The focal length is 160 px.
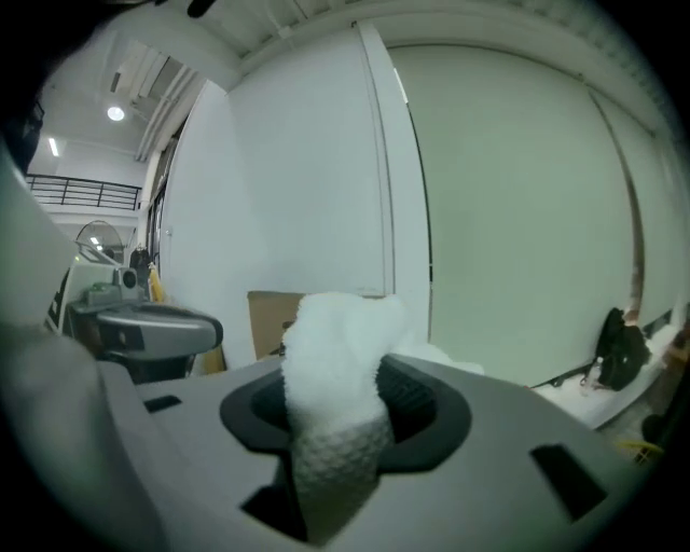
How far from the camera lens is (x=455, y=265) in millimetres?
527

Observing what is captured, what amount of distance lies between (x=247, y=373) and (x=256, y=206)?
741 millimetres

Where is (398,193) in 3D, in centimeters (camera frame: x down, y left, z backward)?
(-22.2, -14.8, -41.5)

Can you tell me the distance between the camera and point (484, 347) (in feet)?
1.64

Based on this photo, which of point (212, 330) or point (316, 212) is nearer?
point (212, 330)

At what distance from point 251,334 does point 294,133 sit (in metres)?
0.93

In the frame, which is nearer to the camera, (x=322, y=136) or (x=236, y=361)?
(x=322, y=136)

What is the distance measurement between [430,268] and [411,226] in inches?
8.50

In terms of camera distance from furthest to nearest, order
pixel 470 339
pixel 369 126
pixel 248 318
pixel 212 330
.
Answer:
pixel 248 318, pixel 470 339, pixel 369 126, pixel 212 330

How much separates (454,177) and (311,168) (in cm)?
55.0

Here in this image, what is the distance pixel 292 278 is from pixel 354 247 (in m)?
0.26

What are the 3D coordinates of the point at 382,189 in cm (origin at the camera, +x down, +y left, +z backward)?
(-25.3, -11.1, -45.1)

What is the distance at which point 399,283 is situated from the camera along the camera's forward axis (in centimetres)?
43.1

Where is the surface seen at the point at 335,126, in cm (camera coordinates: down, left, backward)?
(-55.4, 3.5, -49.0)

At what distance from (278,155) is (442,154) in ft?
2.23

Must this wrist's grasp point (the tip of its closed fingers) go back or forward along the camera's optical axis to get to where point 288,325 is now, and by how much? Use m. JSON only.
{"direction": "forward", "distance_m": 0.328}

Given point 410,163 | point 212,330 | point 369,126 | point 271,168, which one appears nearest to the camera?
point 212,330

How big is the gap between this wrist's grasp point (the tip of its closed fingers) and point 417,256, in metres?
0.38

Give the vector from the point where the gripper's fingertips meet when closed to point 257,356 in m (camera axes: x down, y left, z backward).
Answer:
(0.336, 0.404, -0.550)

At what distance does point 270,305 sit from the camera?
59.5cm

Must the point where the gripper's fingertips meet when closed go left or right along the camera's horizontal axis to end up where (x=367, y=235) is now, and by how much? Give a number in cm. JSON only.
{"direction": "right", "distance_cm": 7.3}

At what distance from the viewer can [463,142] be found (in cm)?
47.8

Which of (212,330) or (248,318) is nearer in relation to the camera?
(212,330)

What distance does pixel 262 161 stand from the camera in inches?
24.15

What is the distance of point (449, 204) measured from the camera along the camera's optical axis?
20.45 inches

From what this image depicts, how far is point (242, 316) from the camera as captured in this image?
2.281 feet

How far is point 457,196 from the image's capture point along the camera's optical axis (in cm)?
50.9
